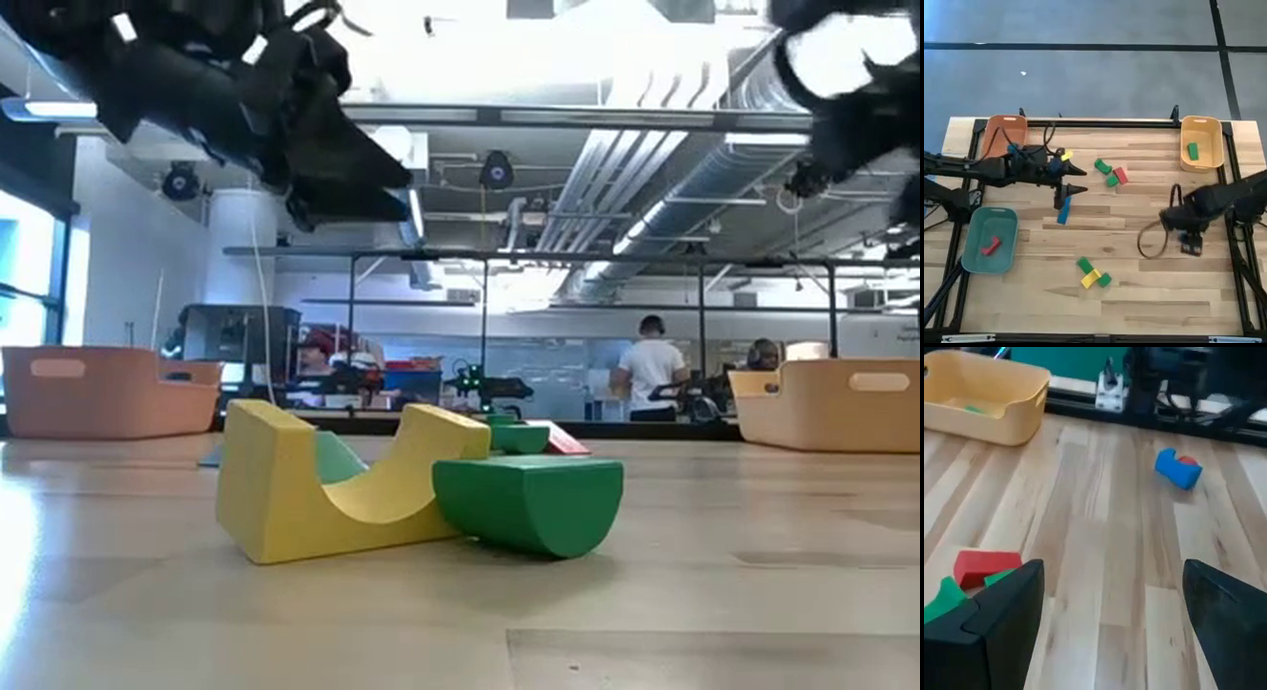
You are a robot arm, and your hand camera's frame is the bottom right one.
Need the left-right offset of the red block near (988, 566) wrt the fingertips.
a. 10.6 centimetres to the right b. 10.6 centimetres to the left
b
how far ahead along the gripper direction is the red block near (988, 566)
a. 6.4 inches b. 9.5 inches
a
